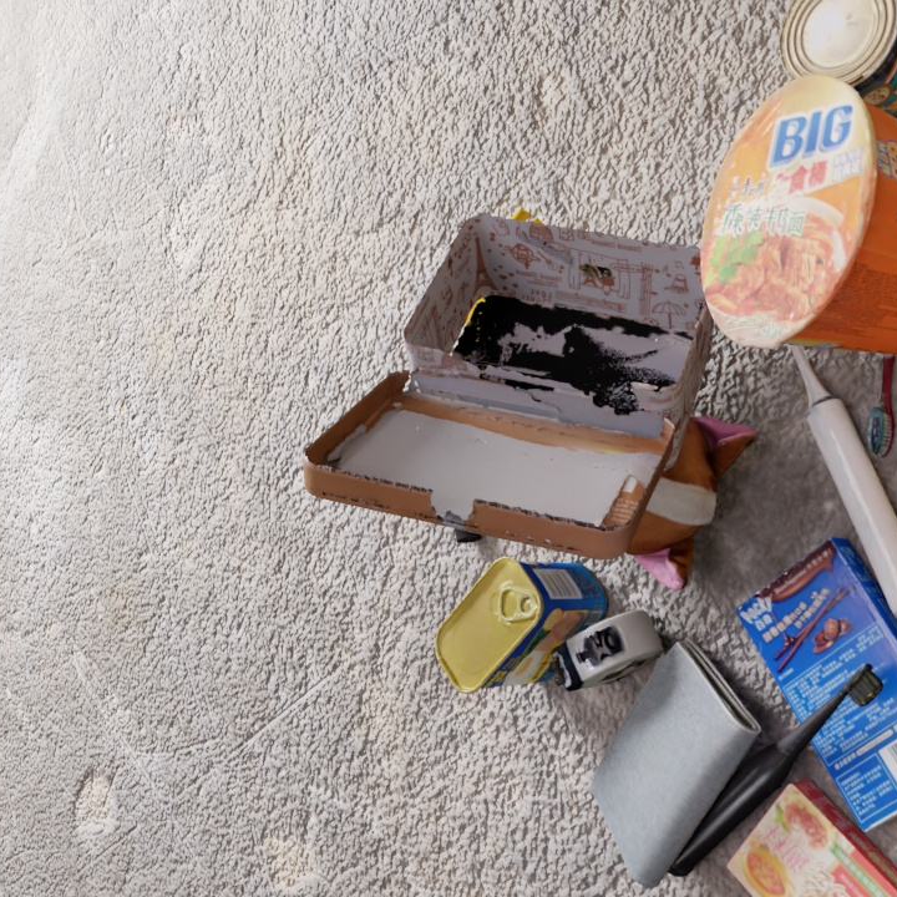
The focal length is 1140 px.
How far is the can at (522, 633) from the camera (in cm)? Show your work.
Edges: (577, 563), (456, 688)
Actual span ≈ 12.5 cm
Span in pixels = √((577 - 456)² + (688 - 563)²) = 174 px
Distance = focal length × actual span / span in pixels = 1140 × 12.5 / 174 = 81.9 cm
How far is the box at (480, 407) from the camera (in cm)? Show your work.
Edges: (307, 448), (636, 536)
Actual span ≈ 20.1 cm
Span in pixels = √((636 - 307)² + (536 - 448)²) = 341 px
Distance = focal length × actual span / span in pixels = 1140 × 20.1 / 341 = 67.2 cm
